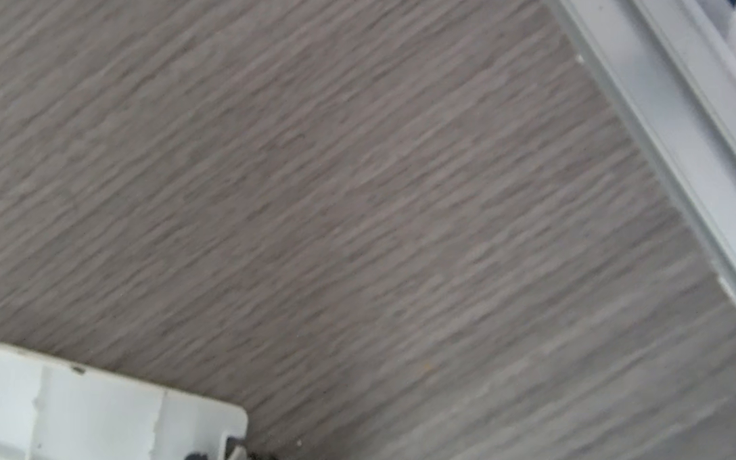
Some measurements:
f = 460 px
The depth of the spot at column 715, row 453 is 11.8 cm.
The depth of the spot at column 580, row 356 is 11.3 cm.
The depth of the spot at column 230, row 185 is 9.8 cm.
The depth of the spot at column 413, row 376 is 10.6 cm.
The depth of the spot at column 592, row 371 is 11.3 cm.
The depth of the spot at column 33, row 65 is 8.9 cm.
